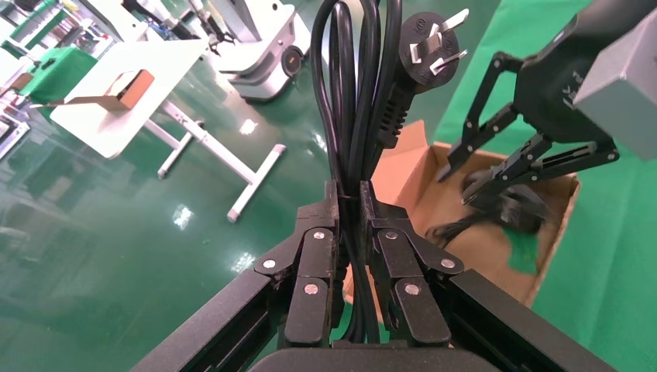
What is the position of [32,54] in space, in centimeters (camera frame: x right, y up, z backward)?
(-403.5, 184.4, -455.3)

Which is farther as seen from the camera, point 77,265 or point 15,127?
point 15,127

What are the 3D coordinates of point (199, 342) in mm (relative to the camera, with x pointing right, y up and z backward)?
(-31, -36, -80)

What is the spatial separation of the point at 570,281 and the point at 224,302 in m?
0.40

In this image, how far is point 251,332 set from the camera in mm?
95

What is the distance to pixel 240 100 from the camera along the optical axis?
239.4 centimetres

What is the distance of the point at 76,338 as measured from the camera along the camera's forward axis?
1.89 meters

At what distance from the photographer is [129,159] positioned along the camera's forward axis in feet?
8.96

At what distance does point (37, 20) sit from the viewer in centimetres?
473.4

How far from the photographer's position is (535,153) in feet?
1.01

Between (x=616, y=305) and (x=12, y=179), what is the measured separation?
515.4cm

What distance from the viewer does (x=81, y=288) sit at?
2119mm

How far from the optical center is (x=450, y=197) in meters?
0.47

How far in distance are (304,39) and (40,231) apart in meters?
2.70

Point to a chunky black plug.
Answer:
(430,50)

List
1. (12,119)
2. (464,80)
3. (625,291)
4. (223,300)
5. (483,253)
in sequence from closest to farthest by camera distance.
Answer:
(223,300) < (625,291) < (483,253) < (464,80) < (12,119)

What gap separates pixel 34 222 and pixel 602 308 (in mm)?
3885

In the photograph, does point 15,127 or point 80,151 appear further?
point 15,127
